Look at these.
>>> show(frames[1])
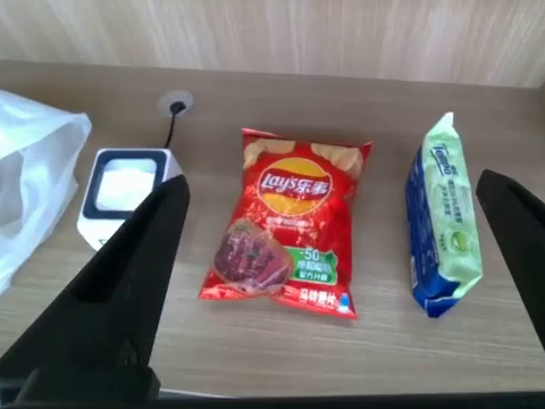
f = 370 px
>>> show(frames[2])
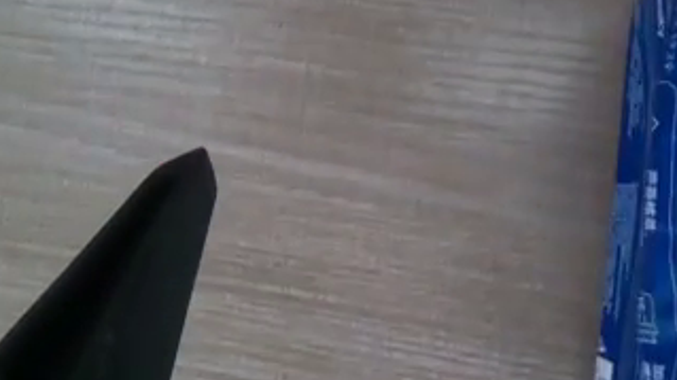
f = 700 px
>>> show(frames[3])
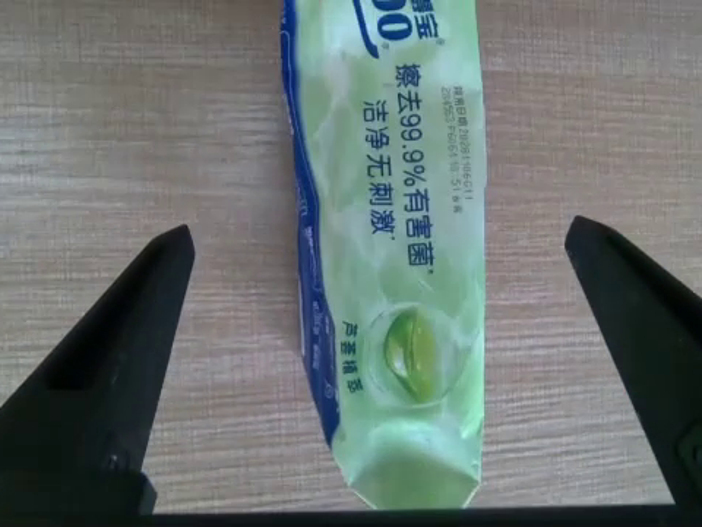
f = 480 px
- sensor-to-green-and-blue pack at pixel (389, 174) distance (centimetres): 12.0
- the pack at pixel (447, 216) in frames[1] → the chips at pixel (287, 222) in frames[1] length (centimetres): 16.2
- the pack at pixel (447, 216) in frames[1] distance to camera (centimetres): 34.7
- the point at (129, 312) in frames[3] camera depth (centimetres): 8.7
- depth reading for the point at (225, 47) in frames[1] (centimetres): 60.0
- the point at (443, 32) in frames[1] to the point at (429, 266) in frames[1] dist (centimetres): 36.2
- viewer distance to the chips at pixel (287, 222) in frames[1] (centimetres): 40.2
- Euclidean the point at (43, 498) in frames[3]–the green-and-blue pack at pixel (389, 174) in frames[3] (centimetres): 9.4
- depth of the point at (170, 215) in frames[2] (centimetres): 10.7
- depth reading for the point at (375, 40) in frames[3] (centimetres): 11.9
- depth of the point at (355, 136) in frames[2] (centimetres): 21.4
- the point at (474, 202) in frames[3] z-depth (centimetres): 12.4
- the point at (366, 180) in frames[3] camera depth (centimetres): 11.9
